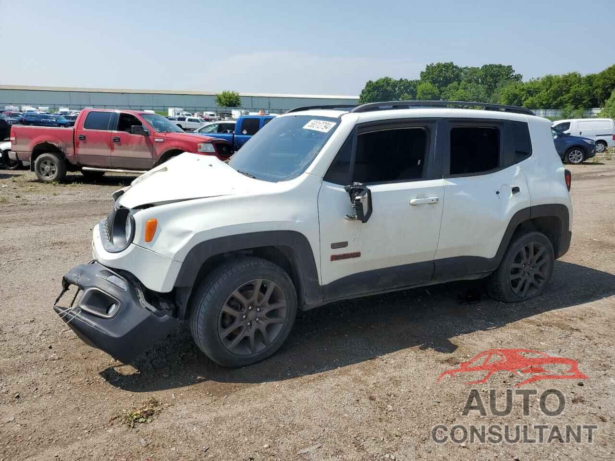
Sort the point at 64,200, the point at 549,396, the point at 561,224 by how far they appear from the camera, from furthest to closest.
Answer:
the point at 64,200
the point at 561,224
the point at 549,396

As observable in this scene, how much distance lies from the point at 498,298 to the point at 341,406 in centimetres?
256

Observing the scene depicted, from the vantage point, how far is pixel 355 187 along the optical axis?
12.9 ft

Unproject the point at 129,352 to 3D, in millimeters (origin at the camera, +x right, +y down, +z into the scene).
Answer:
(-1202, 825, 3398)

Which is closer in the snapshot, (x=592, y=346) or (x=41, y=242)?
(x=592, y=346)

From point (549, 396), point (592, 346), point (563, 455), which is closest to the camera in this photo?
point (563, 455)

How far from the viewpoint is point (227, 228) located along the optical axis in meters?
3.55

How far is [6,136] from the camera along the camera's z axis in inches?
914

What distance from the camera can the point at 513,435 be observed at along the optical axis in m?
3.07

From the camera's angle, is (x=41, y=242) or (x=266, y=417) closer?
(x=266, y=417)

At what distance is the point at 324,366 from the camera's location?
3898 mm

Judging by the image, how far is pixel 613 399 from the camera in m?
3.44

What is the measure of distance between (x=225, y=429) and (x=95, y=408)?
0.92 m

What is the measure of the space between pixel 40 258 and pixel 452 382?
5.43 m

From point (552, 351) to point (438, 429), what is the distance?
161 centimetres

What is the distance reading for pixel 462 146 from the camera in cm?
465

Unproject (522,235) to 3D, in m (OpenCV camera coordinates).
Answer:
(2.17, 0.05, 5.09)

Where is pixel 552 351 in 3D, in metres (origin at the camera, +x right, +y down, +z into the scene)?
(2.03, 1.00, 4.16)

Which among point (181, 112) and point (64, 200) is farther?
point (181, 112)

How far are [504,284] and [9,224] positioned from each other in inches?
309

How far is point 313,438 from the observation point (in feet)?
9.94

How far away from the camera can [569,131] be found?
75.8 feet

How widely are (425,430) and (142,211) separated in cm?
235
